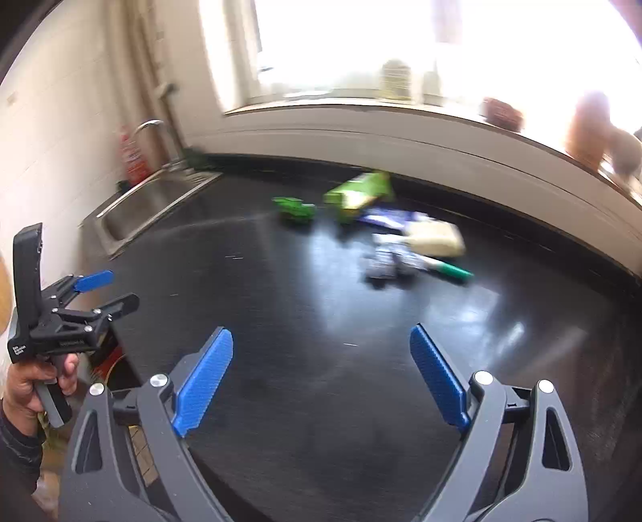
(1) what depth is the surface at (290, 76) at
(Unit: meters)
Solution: That's 0.461 m.
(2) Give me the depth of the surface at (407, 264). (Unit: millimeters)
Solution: Depth: 301 mm.
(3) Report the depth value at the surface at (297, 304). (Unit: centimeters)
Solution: Close to 30.3 cm.
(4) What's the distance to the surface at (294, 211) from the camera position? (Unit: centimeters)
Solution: 41.4 cm.
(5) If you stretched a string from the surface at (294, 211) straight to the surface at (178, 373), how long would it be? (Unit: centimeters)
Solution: Approximately 36.5 cm.
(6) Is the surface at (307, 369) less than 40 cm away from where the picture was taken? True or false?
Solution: True.
